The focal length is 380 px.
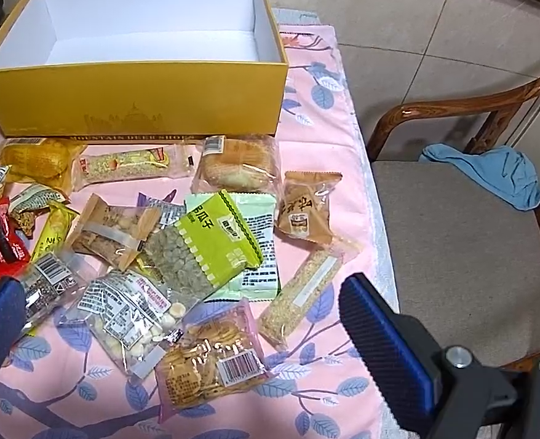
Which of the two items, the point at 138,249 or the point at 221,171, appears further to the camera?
the point at 221,171

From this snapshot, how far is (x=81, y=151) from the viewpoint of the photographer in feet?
1.243

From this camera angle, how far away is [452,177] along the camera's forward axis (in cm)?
79.0

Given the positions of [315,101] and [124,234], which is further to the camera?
[315,101]

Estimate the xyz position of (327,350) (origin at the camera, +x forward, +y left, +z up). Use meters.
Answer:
(0.331, -0.056, -0.120)

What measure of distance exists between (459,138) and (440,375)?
3.492ft

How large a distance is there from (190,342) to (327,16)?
59.6 centimetres

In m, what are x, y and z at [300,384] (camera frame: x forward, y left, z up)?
(0.313, -0.033, -0.145)

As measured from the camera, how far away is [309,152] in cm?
43.5

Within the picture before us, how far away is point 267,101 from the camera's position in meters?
0.368

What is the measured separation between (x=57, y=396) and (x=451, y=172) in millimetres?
839

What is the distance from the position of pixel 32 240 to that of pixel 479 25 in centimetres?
87.9

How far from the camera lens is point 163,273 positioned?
32.1cm

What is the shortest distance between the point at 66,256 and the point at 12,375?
0.130 metres

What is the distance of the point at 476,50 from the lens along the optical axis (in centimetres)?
70.4

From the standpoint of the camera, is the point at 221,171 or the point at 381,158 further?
the point at 381,158

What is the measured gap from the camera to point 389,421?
0.308 m

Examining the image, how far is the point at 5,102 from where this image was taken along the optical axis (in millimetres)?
314

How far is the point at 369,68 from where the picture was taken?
74.1 centimetres

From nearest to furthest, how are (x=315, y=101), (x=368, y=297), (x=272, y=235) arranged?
(x=368, y=297) < (x=272, y=235) < (x=315, y=101)

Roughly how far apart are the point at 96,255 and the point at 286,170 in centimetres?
22.1

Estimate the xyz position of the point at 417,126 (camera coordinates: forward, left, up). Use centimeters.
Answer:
(91.5, -39.5, 22.5)

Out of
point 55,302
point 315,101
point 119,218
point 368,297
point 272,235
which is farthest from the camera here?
point 315,101
